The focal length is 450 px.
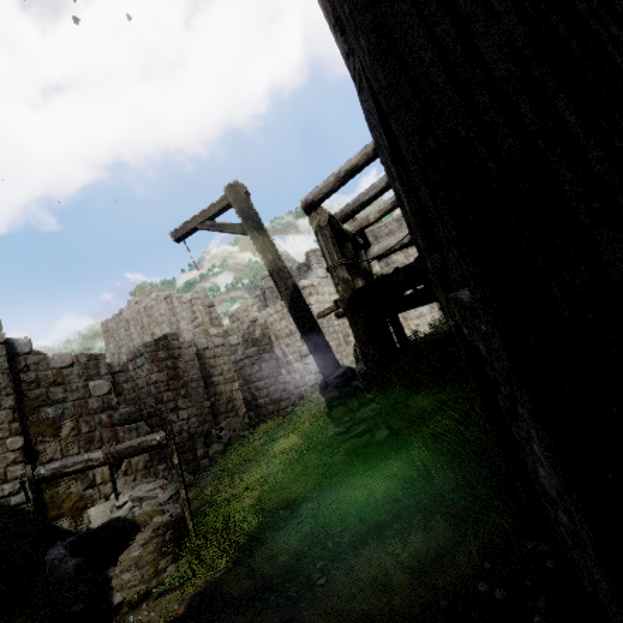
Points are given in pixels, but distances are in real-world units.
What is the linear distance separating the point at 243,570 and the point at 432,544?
2205mm

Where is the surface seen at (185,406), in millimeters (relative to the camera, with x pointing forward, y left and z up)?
(14392, 4107, -3078)

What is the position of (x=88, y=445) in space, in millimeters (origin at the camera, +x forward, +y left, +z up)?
(11880, 6119, -3680)

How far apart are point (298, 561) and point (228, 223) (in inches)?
206

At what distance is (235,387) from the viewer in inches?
920

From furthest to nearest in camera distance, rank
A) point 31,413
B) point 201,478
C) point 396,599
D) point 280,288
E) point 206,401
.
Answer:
point 206,401 > point 201,478 > point 31,413 > point 280,288 > point 396,599

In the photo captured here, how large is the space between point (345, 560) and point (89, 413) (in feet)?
35.0

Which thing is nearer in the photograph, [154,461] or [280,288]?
[280,288]

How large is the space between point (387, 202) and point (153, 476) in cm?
1135

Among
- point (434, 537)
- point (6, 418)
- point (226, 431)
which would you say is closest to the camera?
point (434, 537)

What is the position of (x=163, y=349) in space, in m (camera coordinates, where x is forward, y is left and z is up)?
(14.44, 4.88, -1.26)

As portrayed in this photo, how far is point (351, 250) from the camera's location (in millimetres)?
13415

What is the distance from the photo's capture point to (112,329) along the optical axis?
3415 cm

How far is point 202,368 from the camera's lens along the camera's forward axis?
2215cm

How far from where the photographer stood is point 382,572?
2.97 metres

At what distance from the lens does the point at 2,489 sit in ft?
32.0

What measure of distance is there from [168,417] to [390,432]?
934 cm

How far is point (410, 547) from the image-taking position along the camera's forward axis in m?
2.99

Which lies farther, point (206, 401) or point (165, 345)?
point (206, 401)

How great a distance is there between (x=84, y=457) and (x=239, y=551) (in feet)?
9.99

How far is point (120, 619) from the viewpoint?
5.34 metres

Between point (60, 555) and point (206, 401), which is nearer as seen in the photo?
point (60, 555)

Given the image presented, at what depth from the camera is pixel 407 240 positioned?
56.8 ft
